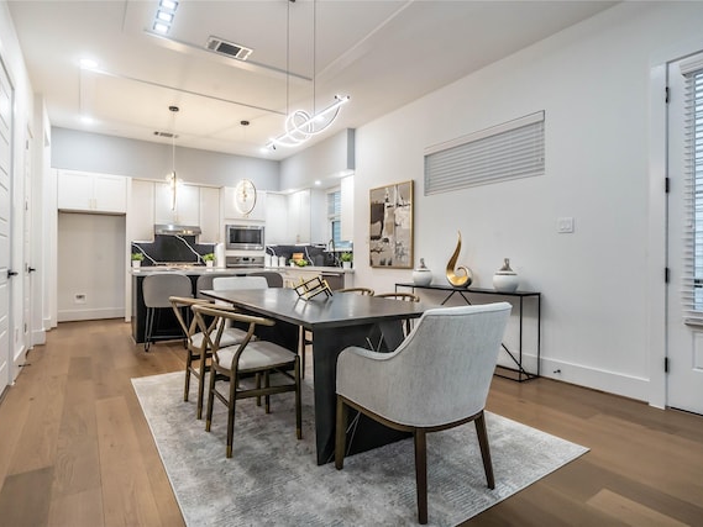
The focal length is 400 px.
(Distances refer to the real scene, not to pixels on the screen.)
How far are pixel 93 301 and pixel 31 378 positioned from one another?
3.56 meters

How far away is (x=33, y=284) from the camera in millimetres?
4462

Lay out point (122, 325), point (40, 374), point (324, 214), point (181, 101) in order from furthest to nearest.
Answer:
point (324, 214) > point (122, 325) > point (181, 101) > point (40, 374)

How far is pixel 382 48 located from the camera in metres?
3.57

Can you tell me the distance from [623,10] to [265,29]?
2704 millimetres

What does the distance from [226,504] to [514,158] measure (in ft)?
11.4

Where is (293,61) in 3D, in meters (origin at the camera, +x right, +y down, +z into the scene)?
(-0.55, -1.93, 3.81)

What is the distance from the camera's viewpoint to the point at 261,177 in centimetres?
762

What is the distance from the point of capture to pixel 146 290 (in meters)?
4.32

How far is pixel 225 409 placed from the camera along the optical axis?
2.65 meters

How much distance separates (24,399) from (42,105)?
361 cm

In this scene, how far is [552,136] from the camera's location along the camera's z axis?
3.41 meters

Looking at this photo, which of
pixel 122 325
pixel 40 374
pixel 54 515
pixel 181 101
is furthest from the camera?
pixel 122 325

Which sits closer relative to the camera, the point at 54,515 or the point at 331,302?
the point at 54,515

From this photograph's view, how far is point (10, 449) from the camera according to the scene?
2.05 meters

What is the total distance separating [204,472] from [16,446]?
1116 mm

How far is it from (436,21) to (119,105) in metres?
4.03

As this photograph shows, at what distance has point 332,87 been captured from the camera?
4.38 meters

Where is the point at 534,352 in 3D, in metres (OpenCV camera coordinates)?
(1.62, 0.79, 3.59)

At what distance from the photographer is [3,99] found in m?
2.77

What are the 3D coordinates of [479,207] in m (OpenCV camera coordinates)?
(1.27, -0.55, 4.01)

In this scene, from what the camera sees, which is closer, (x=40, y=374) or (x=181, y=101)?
(x=40, y=374)
